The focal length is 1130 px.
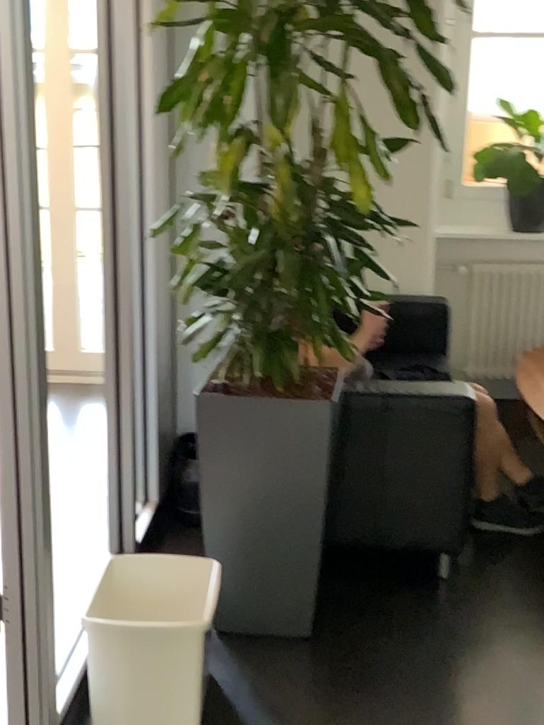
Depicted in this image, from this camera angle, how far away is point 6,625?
98.7 inches

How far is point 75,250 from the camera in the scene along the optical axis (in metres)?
3.33

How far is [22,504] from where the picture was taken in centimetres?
245

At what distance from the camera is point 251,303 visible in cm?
308

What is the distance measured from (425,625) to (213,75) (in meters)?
1.74

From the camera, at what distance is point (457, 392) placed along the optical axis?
3.59m

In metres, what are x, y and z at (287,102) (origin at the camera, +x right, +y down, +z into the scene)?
(0.04, -0.66, 2.88)

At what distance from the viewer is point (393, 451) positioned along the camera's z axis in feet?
11.7

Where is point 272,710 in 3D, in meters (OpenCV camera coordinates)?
(0.00, 0.91, 2.92)

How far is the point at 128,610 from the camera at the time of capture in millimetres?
2798

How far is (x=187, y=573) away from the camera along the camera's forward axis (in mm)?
3013

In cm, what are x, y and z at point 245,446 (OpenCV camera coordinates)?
(-7, 23, 315)

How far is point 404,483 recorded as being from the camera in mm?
3600
